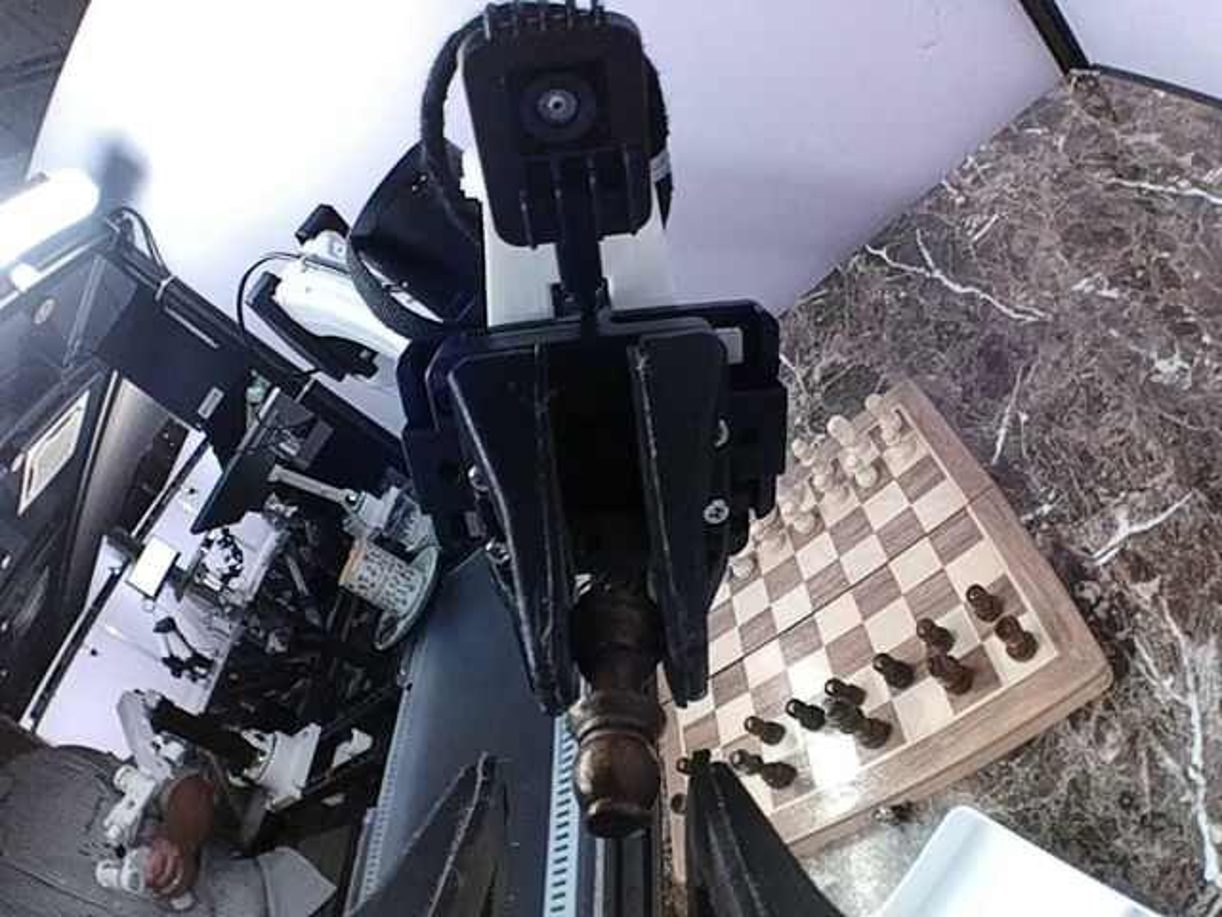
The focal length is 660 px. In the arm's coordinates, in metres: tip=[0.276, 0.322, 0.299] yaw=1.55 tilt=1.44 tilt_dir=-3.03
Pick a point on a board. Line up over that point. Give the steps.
Board: at (892, 554)
Where the gripper would land: (1026, 913)
Gap right in the picture ≈ 0.005 m, after correcting for the viewing angle (in raw pixels, the point is left of the landing spot)
Gap up in the picture ≈ 0.234 m
Picture right, in the arm's axes = (cos(yaw), sin(yaw)) = (cos(1.55), sin(1.55)) = (0.021, 1.000)
Picture up, in the arm's axes = (-sin(yaw), cos(yaw)) = (-1.000, 0.021)
Move = gap right × picture right + gap up × picture up = 0.005 × (0.021, 1.000) + 0.234 × (-1.000, 0.021) = (-0.234, 0.010) m
New position = tip + move = (0.276, 0.322) + (-0.234, 0.010) = (0.042, 0.332) m
Distance to move = √((-0.234)² + 0.010²) = 0.234 m
Lined up before the move (within 0.02 m)? 0.234 ≥ 0.02, so no
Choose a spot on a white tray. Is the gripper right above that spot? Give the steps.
White tray: at (974, 870)
Where the gripper would land: (1026, 913)
Gap right in the picture ≈ -0.020 m
Gap up in the picture ≈ 0.034 m
Picture right, in the arm's axes = (cos(yaw), sin(yaw)) = (cos(1.55), sin(1.55)) = (0.021, 1.000)
Picture up, in the arm's axes = (-sin(yaw), cos(yaw)) = (-1.000, 0.021)
Move = gap right × picture right + gap up × picture up = -0.020 × (0.021, 1.000) + 0.034 × (-1.000, 0.021) = (-0.034, -0.019) m
New position = tip + move = (0.276, 0.322) + (-0.034, -0.019) = (0.242, 0.303) m
Distance to move = √((-0.034)² + (-0.019)²) = 0.039 m
Lined up (within 0.02 m)? 0.039 ≥ 0.02, so no
